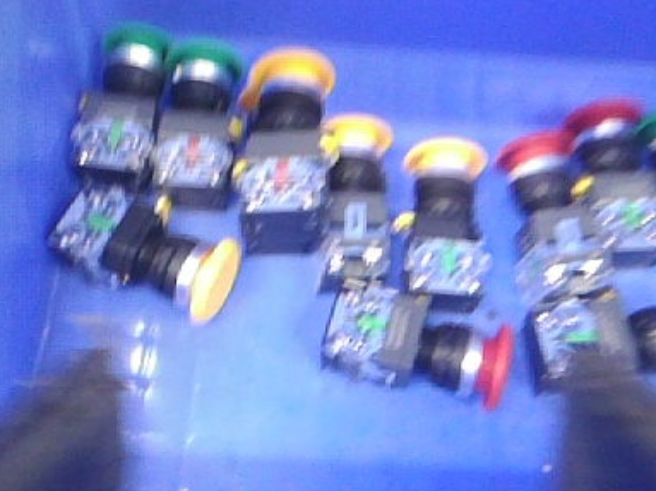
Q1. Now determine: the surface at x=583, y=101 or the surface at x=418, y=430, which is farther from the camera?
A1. That would be the surface at x=583, y=101.

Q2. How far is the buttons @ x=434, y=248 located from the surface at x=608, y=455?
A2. It comes to 275 millimeters.

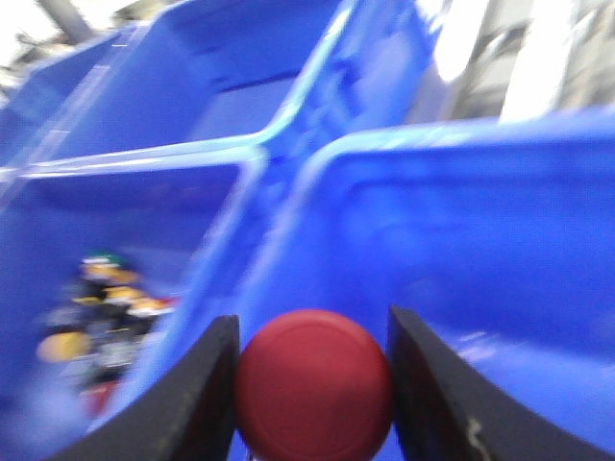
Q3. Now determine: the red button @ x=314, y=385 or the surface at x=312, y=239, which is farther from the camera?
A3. That would be the surface at x=312, y=239.

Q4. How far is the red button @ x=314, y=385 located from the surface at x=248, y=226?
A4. It comes to 234 millimeters.

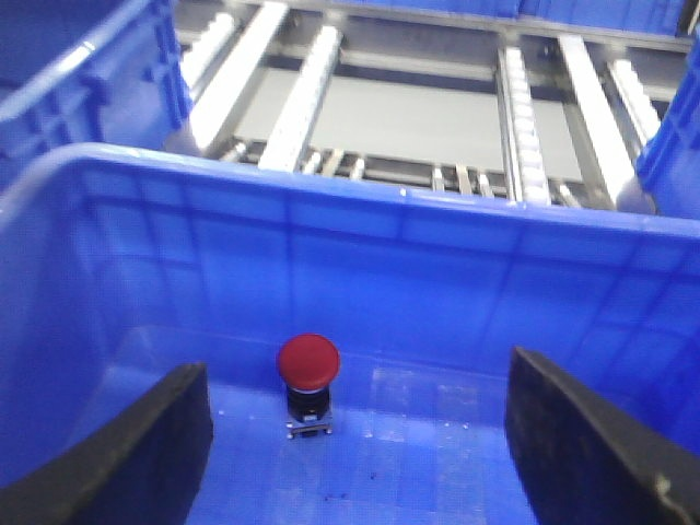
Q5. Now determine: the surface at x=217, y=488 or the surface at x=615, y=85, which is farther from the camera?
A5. That would be the surface at x=615, y=85.

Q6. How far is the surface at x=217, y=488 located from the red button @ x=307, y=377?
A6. It comes to 102 millimeters.

